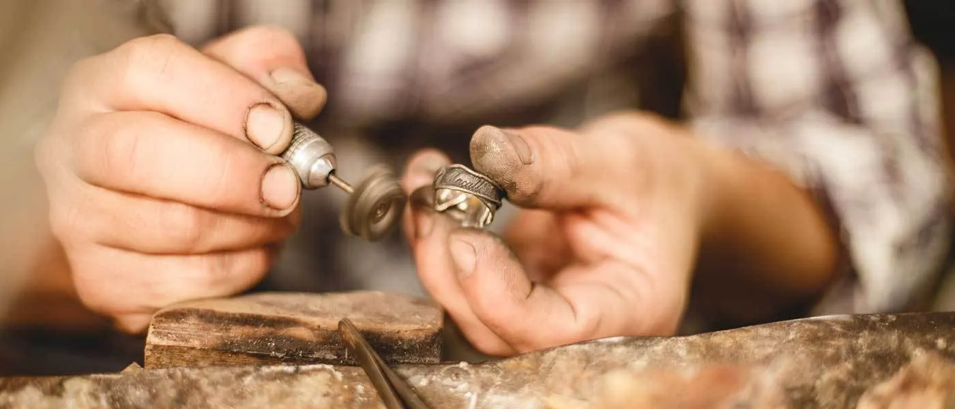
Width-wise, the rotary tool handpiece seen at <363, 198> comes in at two centimetres.
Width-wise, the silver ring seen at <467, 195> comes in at two centimetres.
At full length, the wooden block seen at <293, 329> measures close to eight centimetres.
